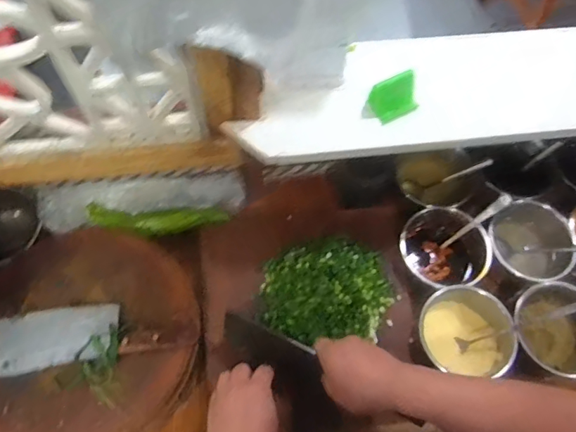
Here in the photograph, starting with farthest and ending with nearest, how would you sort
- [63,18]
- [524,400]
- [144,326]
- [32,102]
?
[144,326] > [32,102] > [63,18] > [524,400]

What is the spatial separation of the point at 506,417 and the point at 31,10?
0.588 meters

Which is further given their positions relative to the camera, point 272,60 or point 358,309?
point 358,309

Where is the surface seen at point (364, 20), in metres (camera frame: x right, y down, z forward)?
(0.335, -0.850, 2.122)

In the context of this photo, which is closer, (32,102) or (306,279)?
(32,102)

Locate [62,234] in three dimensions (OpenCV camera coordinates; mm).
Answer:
(-329, 27, 730)

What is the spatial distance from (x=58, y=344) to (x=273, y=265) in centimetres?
30.6

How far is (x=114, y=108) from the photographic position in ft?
2.023

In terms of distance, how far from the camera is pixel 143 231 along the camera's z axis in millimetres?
793

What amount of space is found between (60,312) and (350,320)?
0.395m

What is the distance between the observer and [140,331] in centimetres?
65.1

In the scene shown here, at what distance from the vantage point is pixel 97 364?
2.106ft

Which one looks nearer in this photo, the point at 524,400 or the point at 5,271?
the point at 524,400

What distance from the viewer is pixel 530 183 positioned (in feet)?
2.580

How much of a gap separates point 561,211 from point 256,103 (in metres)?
0.512

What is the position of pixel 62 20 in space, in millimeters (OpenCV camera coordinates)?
(-227, -198, 504)

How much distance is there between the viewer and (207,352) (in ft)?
2.299

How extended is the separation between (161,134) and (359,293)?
0.354 metres

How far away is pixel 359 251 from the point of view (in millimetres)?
748

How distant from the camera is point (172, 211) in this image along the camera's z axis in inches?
31.79

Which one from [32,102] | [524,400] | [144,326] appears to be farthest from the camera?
[144,326]

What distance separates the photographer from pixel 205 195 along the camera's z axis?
2.683 feet

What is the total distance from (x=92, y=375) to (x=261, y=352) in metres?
0.216
